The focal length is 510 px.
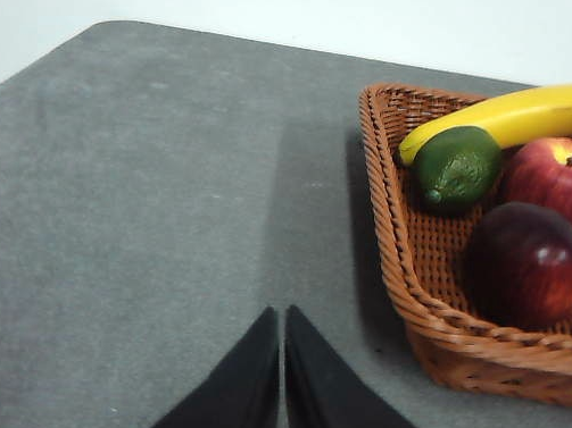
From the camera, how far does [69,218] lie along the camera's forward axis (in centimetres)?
32.7

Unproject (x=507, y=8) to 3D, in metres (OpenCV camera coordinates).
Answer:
(0.284, -0.264, 0.659)

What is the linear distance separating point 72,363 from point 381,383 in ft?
0.485

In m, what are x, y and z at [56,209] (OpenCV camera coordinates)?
(-0.148, -0.003, 0.332)

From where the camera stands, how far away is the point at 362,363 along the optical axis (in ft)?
0.874

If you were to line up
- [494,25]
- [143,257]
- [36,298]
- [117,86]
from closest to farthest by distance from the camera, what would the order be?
[36,298] < [143,257] < [117,86] < [494,25]

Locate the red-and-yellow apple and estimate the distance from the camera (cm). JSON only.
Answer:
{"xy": [561, 182], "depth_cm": 31.6}

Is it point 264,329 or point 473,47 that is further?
point 473,47

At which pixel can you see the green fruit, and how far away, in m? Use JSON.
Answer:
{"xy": [456, 166], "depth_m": 0.346}

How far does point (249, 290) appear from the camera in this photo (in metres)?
0.298

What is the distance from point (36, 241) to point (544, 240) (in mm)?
280

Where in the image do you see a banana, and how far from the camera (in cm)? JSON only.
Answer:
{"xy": [530, 114], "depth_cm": 40.0}

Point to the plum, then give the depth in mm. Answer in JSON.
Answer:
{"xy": [527, 263], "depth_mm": 263}

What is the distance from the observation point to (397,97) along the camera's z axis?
44.2 cm

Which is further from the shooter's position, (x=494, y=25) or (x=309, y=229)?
(x=494, y=25)

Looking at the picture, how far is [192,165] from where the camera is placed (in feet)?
1.319

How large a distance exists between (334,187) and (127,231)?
0.163 meters

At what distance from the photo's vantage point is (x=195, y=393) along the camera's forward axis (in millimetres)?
85

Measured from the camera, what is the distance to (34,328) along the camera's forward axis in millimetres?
254

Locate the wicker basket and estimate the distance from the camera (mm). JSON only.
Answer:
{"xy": [388, 199], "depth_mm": 286}

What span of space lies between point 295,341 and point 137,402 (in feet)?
0.509

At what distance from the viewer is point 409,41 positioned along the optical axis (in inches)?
27.09
